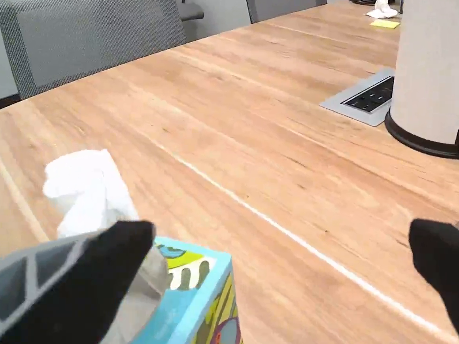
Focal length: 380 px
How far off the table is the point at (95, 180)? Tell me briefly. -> Its height is 8.3 inches.
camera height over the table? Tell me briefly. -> It's 12.3 inches up.
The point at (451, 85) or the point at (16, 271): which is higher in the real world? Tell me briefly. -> The point at (16, 271) is higher.
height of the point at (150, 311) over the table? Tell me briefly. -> Its height is 5.2 inches.
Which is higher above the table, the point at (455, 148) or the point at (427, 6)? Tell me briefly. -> It's the point at (427, 6).
